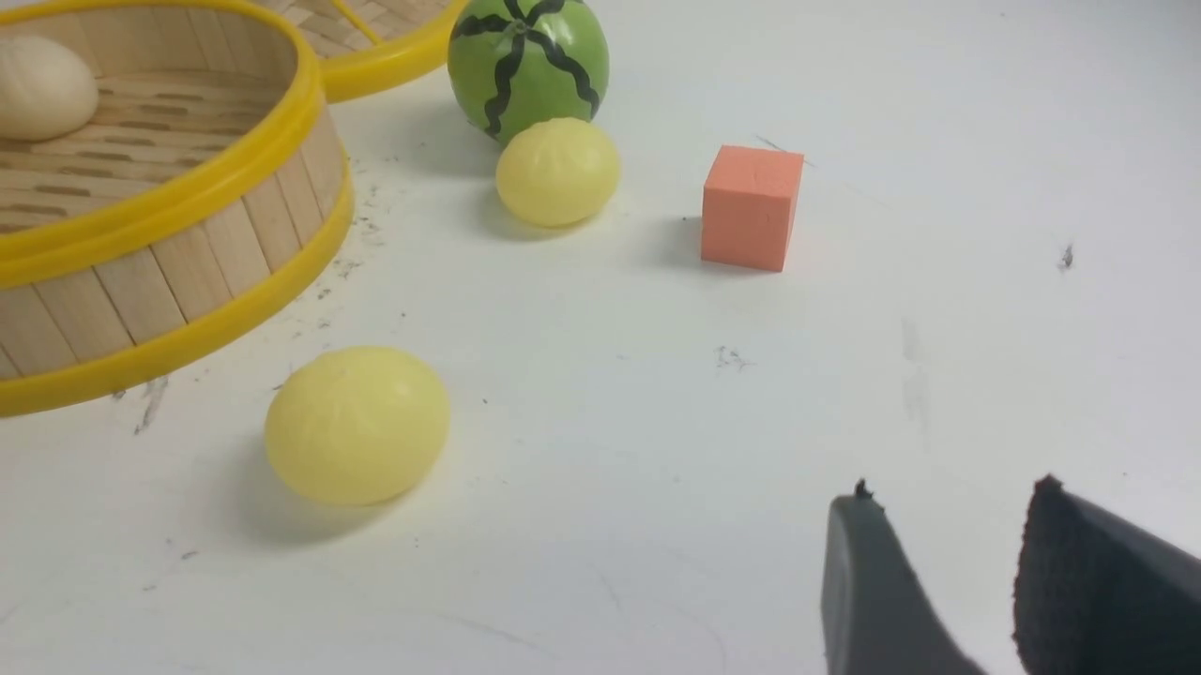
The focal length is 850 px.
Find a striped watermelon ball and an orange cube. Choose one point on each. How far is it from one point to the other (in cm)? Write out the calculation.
Striped watermelon ball: at (527, 59), depth ~ 36.5 cm
Orange cube: at (752, 186), depth ~ 32.3 cm
Difference across the image ~ 10.9 cm
Depth difference = 36.5 - 32.3 = 4.2 cm
Distance = sqrt(difference across the image**2 + depth difference**2) = sqrt(10.9**2 + 4.2**2) = 11.7 cm
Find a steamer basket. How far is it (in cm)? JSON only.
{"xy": [176, 209], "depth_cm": 28.7}
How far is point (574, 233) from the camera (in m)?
0.367
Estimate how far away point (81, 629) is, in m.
0.242
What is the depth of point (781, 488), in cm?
26.6
